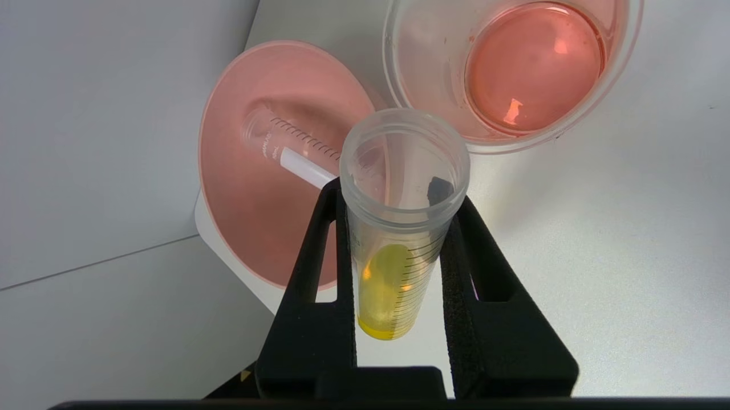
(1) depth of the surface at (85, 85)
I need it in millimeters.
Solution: around 239 millimeters
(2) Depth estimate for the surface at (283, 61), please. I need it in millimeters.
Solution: around 223 millimeters
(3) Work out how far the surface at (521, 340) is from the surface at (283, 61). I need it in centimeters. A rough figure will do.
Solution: around 21 centimeters
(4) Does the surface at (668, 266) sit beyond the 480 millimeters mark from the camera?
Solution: no
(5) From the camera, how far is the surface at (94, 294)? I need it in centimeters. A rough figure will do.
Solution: around 35 centimeters
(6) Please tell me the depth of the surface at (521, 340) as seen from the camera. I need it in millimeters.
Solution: around 69 millimeters
